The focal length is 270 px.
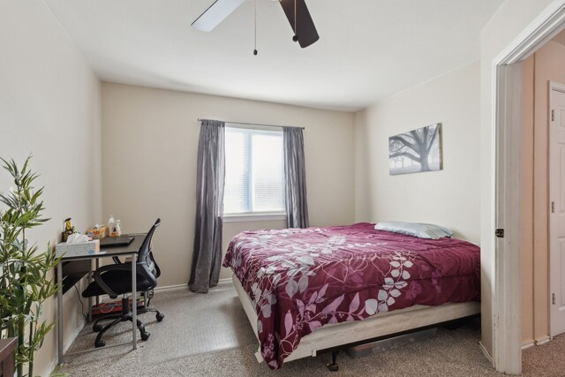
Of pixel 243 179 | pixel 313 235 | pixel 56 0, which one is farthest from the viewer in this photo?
pixel 243 179

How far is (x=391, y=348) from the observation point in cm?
213

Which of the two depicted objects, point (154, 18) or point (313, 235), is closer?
point (154, 18)

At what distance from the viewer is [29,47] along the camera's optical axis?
1678 mm

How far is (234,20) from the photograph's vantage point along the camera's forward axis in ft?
7.01

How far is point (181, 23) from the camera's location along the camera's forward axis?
2.17m

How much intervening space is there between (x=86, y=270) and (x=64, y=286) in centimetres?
45

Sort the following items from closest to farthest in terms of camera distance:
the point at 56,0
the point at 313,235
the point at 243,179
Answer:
the point at 56,0
the point at 313,235
the point at 243,179

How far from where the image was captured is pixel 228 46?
8.25 feet

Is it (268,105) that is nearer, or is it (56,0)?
(56,0)

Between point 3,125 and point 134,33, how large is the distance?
1.37m

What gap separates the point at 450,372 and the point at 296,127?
10.9ft

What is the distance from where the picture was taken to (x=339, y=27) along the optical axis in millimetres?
2232

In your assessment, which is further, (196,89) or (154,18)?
(196,89)

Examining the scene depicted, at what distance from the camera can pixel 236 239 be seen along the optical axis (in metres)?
3.04

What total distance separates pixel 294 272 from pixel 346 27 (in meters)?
1.99

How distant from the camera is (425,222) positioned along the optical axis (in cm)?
335

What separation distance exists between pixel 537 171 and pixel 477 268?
897 mm

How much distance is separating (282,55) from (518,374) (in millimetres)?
3159

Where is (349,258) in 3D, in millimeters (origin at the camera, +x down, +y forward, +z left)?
(531, 2051, -508)

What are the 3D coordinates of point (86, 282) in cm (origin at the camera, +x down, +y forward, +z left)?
(98, 281, 205)

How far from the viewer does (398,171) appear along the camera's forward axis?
3.73 m

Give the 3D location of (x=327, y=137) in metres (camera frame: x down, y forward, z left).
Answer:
(-0.85, 4.47, -0.74)
